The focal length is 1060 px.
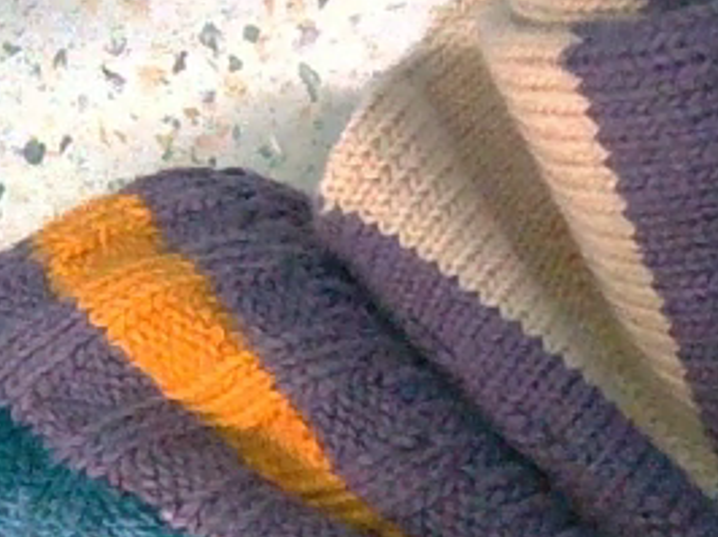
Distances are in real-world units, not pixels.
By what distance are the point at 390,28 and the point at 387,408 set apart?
4.8cm

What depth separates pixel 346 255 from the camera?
9.2 cm

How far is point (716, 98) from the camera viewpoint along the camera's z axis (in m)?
0.08

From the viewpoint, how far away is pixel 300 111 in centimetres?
12.1

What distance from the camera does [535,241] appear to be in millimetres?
89

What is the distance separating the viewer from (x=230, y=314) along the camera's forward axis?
0.09 meters

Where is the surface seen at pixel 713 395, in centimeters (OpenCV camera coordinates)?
(3.0, 1.1, 8.5)

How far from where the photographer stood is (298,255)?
93 mm

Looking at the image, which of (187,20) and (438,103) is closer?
(438,103)

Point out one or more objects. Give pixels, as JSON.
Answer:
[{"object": "tan band", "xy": [603, 201]}]

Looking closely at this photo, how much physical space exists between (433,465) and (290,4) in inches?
2.43

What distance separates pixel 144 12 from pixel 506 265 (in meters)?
0.07

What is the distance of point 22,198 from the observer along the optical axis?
14.3 centimetres

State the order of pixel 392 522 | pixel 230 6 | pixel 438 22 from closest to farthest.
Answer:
pixel 392 522 → pixel 438 22 → pixel 230 6

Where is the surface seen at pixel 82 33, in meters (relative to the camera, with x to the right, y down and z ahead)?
(-0.034, -0.029, 0.139)

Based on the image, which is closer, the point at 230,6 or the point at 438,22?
the point at 438,22

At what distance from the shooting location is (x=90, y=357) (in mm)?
91

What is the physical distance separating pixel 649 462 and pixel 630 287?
0.048 feet
